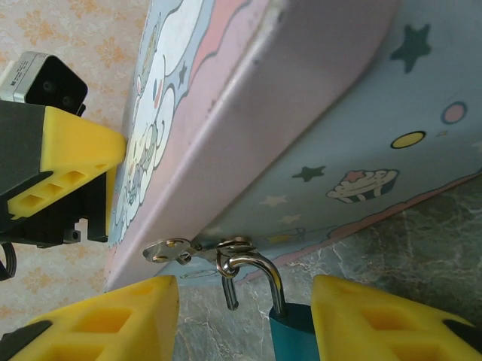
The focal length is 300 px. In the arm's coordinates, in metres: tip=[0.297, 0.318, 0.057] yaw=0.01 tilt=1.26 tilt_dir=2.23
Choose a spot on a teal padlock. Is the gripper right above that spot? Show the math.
Teal padlock: at (290, 334)
Spot straight below the gripper: (245, 288)
Error right in the image ~ 0.003 m
Error up in the image ~ -0.013 m
Image right, in the arm's axes = (cos(yaw), sin(yaw)) = (cos(0.01), sin(0.01)) = (1.000, 0.010)
Image up, in the arm's axes = (-sin(yaw), cos(yaw)) = (-0.010, 1.000)
Move = error right * image right + error up * image up = 0.003 * (1.000, 0.010) + (-0.013) * (-0.010, 1.000) = (0.003, -0.013) m
Target = tip + move = (0.297, 0.318) + (0.003, -0.013) = (0.300, 0.305) m
Length of the move = sqrt(0.003**2 + (-0.013)**2) = 0.013 m
Lined up (within 0.02 m)? 0.013 < 0.02, so yes
